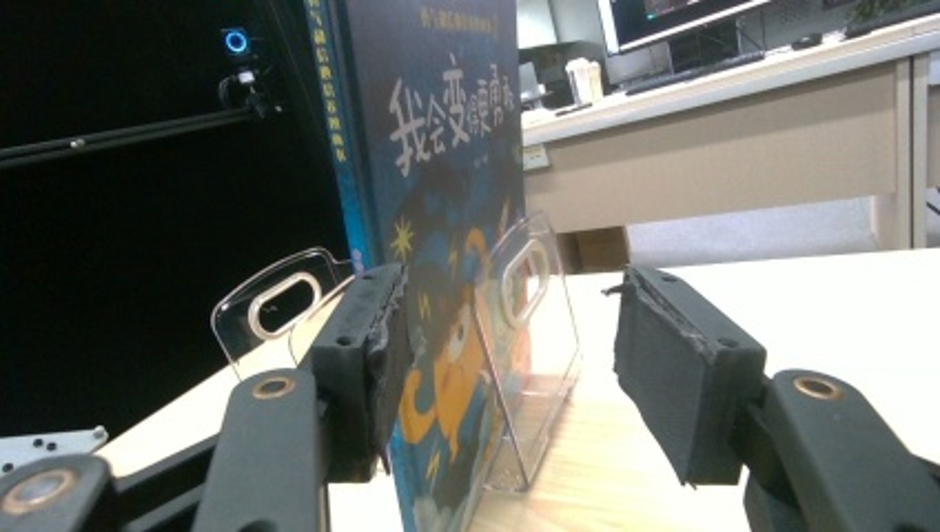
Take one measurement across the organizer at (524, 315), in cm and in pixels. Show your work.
Physical span ≈ 16.5 cm
Edge pixels: (521, 221), (535, 475)
Apparent span = √((535 - 521)² + (475 - 221)²) = 254 px
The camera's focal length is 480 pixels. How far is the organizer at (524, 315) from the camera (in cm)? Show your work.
Distance = focal length × physical span / apparent span = 480 × 16.5 / 254 = 31.2 cm
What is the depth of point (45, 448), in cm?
27.2
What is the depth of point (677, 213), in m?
1.592
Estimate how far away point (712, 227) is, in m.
2.353
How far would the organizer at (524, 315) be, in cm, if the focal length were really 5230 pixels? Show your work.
Distance = focal length × physical span / apparent span = 5230 × 16.5 / 254 = 339.7 cm
